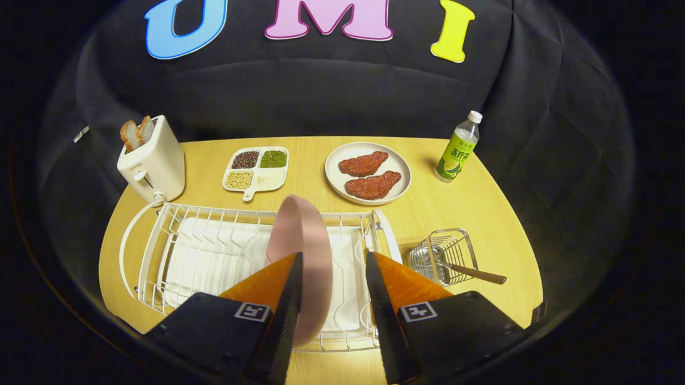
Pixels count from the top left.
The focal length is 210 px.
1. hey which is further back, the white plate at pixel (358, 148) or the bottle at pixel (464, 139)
white plate
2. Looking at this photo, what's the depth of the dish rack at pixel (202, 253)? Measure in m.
0.289
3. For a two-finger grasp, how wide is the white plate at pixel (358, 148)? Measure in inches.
7.8
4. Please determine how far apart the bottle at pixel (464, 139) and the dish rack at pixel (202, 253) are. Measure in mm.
588
